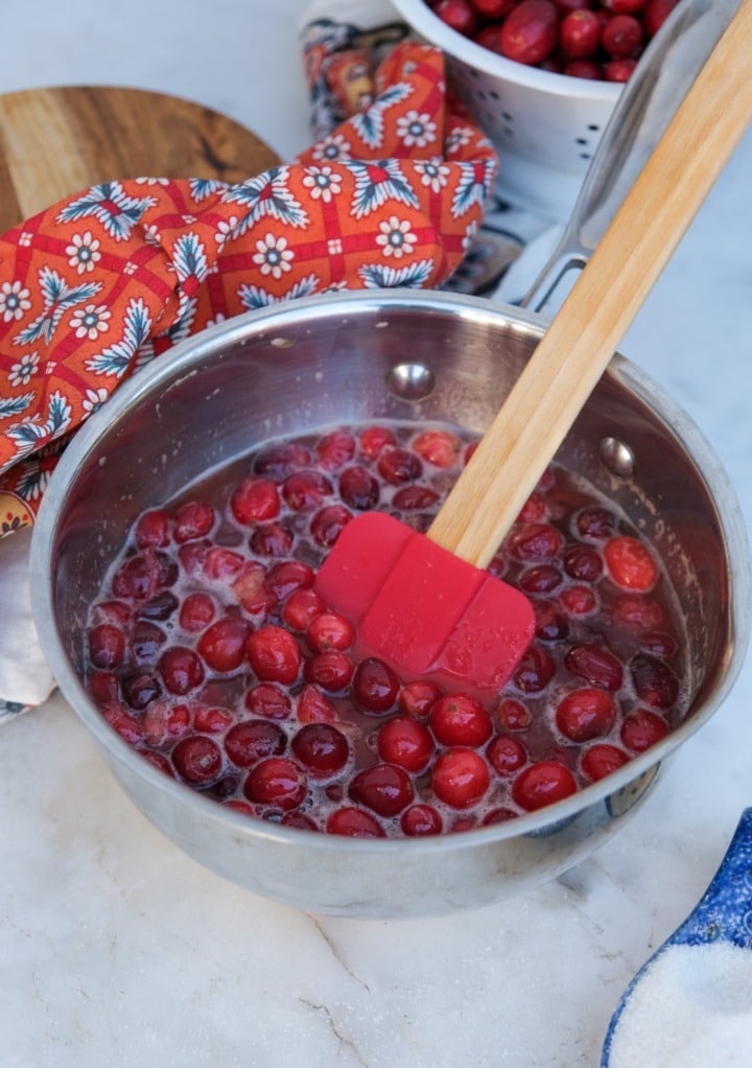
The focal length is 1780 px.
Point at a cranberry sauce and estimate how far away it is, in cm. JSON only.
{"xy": [350, 722], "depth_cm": 49.9}
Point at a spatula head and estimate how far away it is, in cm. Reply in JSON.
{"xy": [423, 605], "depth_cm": 50.0}
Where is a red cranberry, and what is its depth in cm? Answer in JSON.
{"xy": [382, 788], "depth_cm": 47.3}
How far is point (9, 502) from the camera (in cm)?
52.3
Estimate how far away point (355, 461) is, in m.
0.569
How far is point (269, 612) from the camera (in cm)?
52.4
